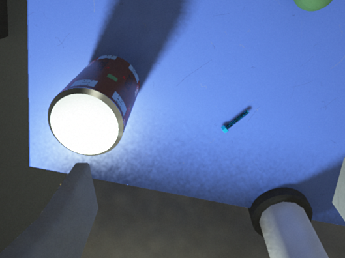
### Check the distance from my fingertips to the bolt.
approximately 29.8 centimetres

### Follow the gripper's pointing line: does it get within 5 centimetres of the can?
no

### How far to go forward till I'm level with the can?
approximately 16.0 centimetres

